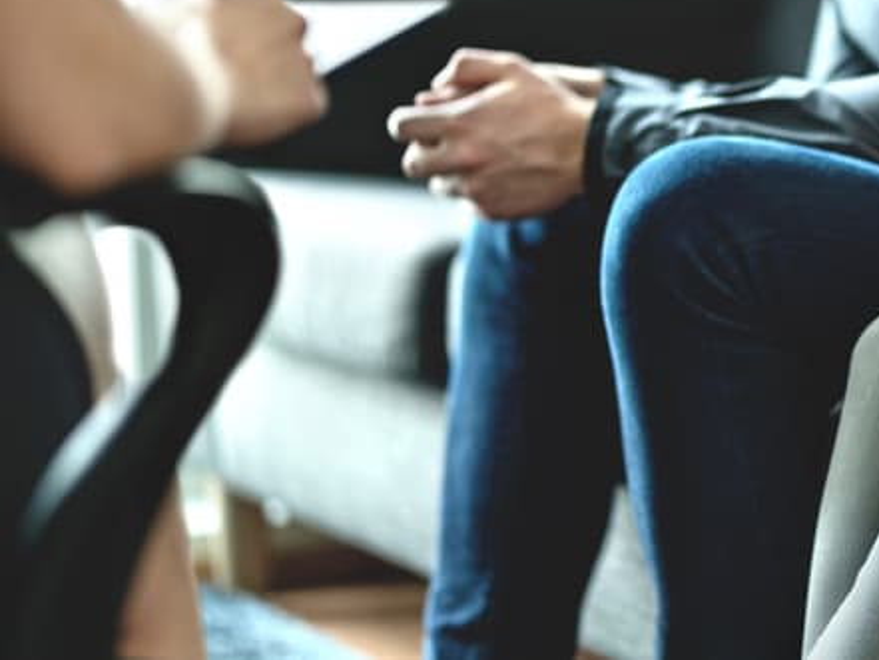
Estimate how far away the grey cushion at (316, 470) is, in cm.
328.1
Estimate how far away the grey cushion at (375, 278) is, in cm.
317.5
